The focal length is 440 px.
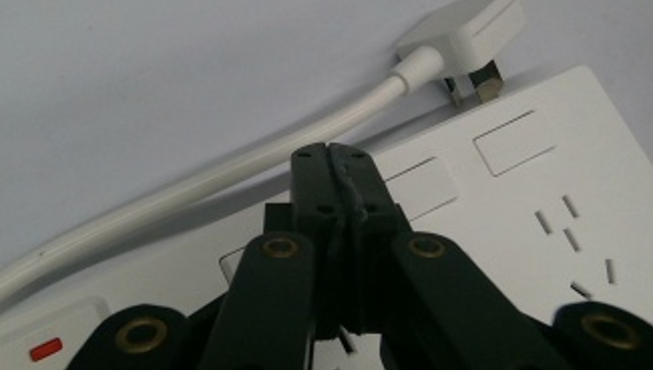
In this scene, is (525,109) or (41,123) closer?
(41,123)

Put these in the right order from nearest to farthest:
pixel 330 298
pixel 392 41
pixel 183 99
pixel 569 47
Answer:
pixel 330 298 < pixel 183 99 < pixel 392 41 < pixel 569 47

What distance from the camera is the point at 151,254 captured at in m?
0.11

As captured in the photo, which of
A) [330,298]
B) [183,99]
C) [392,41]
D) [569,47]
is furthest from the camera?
[569,47]

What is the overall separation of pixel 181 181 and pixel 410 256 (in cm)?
8.2

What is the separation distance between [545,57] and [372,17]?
80 millimetres

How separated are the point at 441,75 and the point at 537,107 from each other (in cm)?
3.4

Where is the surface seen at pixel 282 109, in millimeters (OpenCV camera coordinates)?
(-16, -27, 155)

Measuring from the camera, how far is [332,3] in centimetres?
17.1

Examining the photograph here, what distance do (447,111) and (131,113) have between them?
11.6 centimetres

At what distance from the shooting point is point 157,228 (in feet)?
0.44

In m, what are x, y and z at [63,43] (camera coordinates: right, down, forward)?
(-0.088, -0.047, 0.138)

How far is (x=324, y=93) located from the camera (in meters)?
0.16

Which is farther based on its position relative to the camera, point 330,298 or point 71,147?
point 71,147

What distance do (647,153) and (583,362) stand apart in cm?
17.8

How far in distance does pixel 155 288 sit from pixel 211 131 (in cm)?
5.9

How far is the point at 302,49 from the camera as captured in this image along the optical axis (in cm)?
16.3

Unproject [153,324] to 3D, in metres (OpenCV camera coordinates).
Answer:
(-0.024, 0.019, 0.059)

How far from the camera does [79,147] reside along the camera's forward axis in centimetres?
13.2

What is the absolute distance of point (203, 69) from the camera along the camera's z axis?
0.15 meters

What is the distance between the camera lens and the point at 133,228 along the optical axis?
0.13 metres

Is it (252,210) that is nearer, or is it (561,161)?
(252,210)

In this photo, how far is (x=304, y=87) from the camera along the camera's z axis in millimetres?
159
